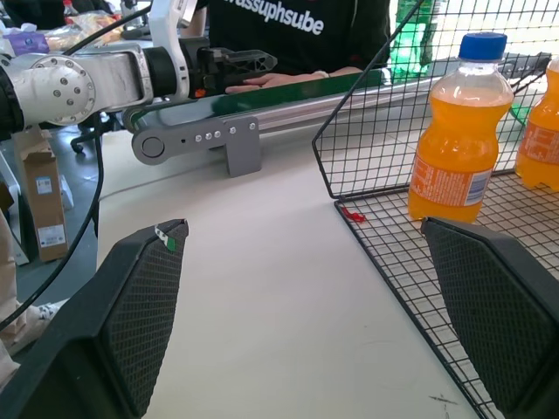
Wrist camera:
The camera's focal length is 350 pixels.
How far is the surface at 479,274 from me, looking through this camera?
Depth: 7.4 cm.
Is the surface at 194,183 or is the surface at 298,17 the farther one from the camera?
The surface at 298,17, I'd say.
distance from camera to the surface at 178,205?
Approximately 37.1 cm.
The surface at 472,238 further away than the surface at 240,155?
Nope.
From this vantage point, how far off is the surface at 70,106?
I'd estimate 29.8 cm.
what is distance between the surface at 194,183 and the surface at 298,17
Looks like 50.3 cm.
